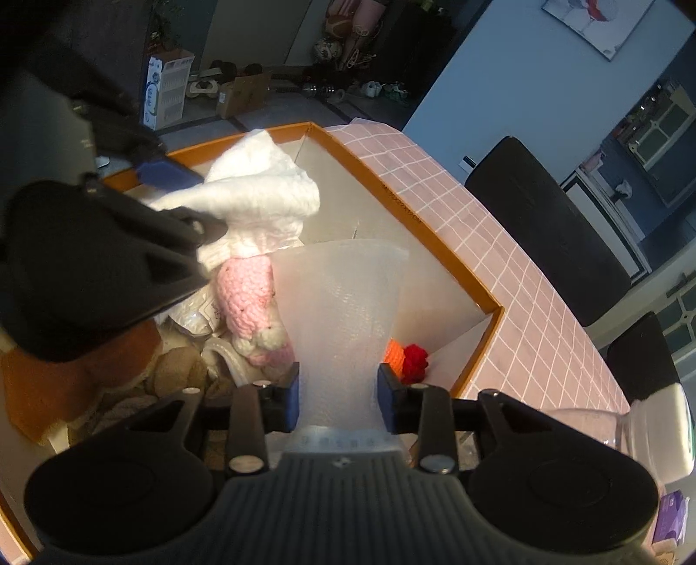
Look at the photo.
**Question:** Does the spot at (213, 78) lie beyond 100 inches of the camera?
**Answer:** No.

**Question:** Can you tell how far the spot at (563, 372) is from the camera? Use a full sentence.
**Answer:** The spot at (563, 372) sits 15.7 inches from the camera.

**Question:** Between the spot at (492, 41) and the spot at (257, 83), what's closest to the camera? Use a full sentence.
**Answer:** The spot at (492, 41) and the spot at (257, 83) differ in depth, and the closer of them is the spot at (492, 41).

